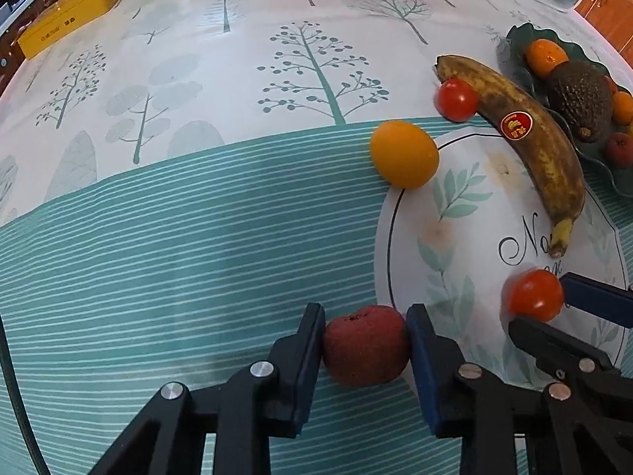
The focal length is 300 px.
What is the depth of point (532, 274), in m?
0.14
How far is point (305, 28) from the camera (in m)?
0.20
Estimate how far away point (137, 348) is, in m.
0.11
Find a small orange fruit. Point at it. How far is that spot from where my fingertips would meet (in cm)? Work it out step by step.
Where the fingertips would meet: pixel (360, 315), depth ~ 13.1 cm
Small orange fruit: pixel (405, 155), depth ~ 13.7 cm
Forward = object depth - fingertip depth = 13.7 - 13.1 = 0.6 cm
Right of the fingertips ~ 2.1 cm
Down from the fingertips ~ -7.3 cm
Distance = sqrt(forward**2 + right**2 + down**2) = sqrt(0.6**2 + 2.1**2 + (-7.3)**2) = 7.6 cm
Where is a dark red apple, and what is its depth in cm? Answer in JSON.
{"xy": [366, 344], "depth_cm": 9.6}
